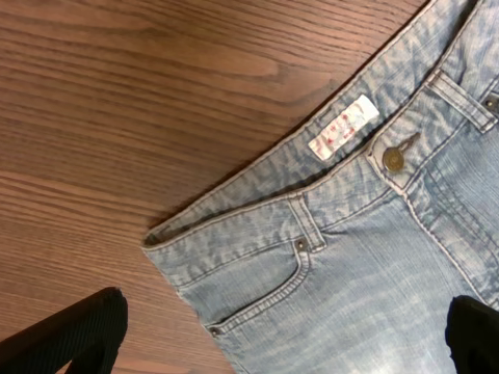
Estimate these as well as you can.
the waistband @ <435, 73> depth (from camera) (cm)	23
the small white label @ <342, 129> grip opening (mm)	19
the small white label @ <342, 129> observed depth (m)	0.24
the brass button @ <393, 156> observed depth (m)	0.25
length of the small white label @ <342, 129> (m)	0.05
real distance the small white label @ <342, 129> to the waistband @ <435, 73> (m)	0.07
